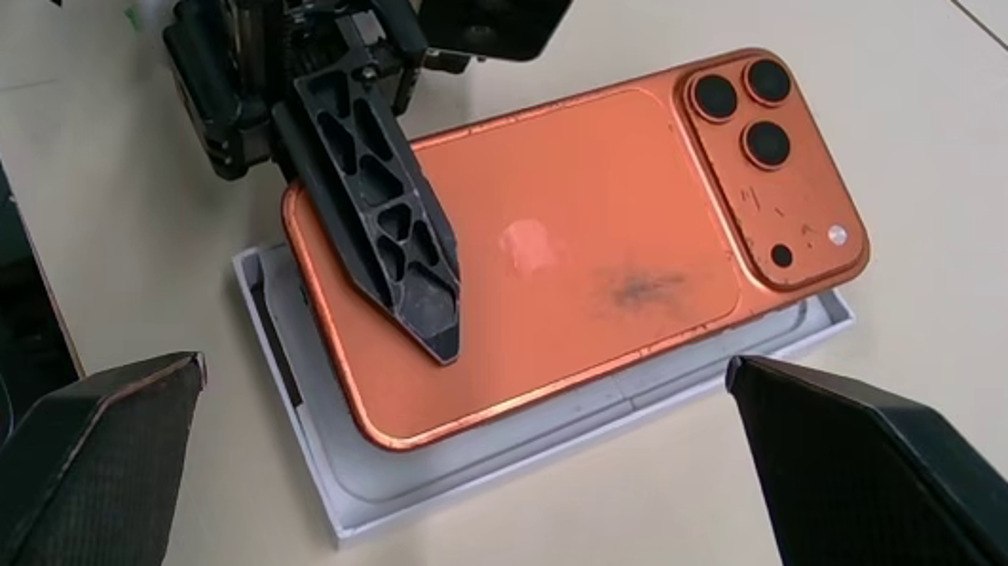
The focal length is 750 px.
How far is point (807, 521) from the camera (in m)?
0.082
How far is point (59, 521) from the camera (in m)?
0.061
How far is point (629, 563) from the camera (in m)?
0.213
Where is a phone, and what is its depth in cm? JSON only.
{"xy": [640, 217], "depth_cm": 21.4}
